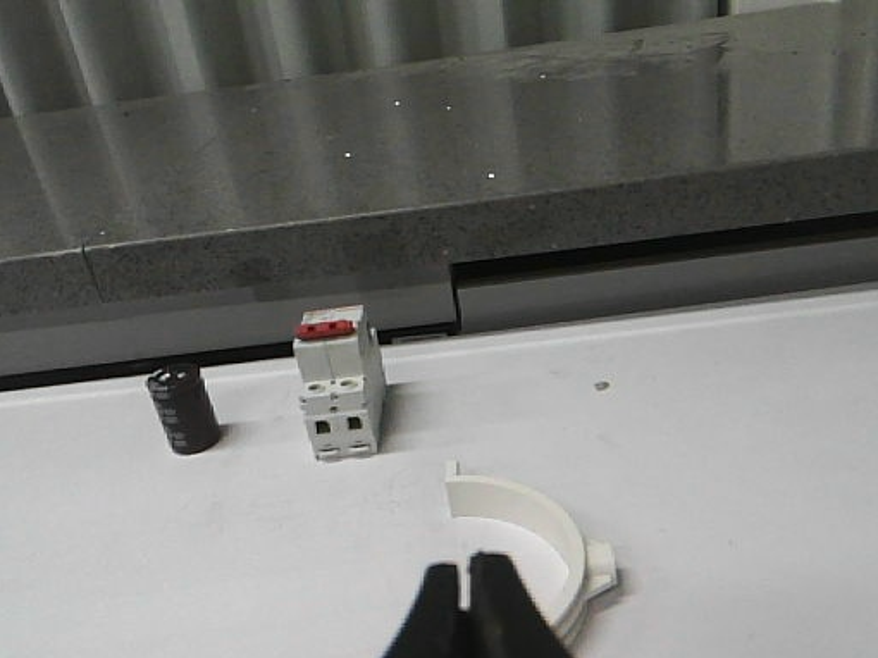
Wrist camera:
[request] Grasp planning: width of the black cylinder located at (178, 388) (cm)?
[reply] 2.8 centimetres
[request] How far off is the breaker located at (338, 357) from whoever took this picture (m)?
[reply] 0.456 metres
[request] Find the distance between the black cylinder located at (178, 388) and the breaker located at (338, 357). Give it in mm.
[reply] 97 millimetres
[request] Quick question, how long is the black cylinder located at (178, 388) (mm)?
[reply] 53 millimetres
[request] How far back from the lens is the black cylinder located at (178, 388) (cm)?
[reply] 47.8 centimetres
